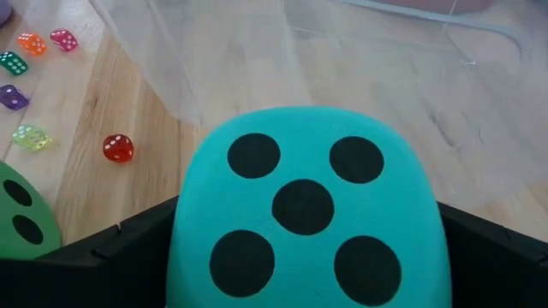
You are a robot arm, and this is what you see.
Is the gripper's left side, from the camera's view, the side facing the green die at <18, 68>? yes
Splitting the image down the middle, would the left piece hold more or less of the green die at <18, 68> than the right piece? more
